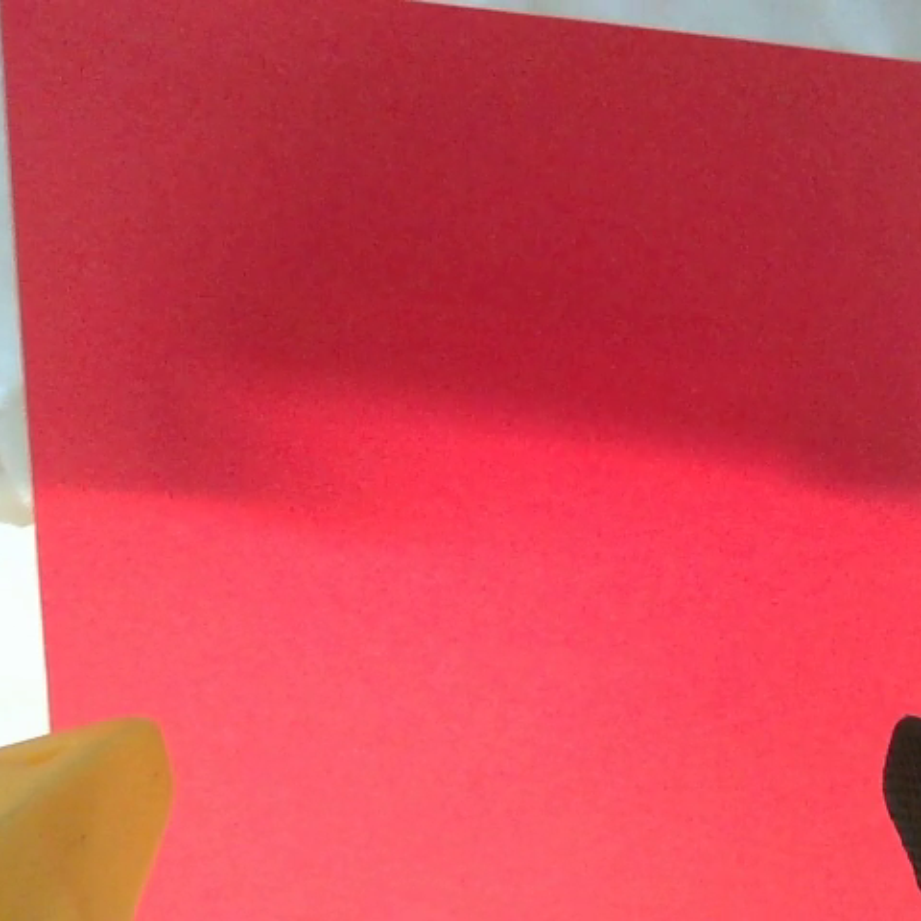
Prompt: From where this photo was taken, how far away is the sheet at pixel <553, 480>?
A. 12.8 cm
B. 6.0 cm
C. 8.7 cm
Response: A.

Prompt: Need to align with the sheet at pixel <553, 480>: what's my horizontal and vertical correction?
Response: right by 0.3 cm, up by 1.5 cm

